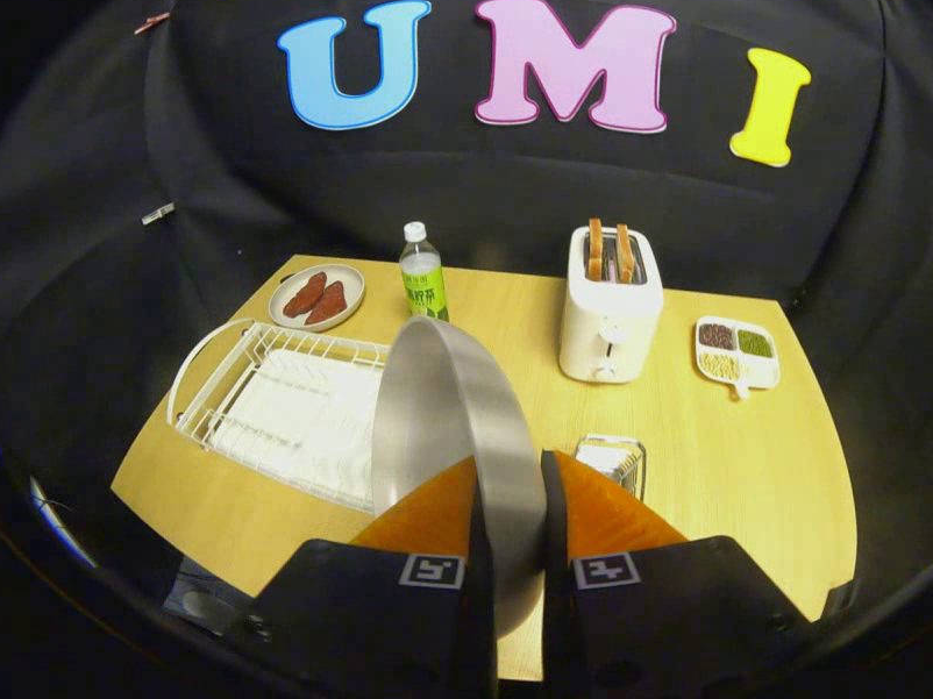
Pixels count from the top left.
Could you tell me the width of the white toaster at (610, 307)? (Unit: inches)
4.6 in
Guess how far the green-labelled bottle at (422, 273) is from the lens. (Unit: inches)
19.4 in
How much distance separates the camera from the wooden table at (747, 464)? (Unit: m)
0.389 m
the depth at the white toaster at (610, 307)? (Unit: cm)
42.5 cm
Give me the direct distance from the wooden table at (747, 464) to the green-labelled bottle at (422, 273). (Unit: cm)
52.0 cm
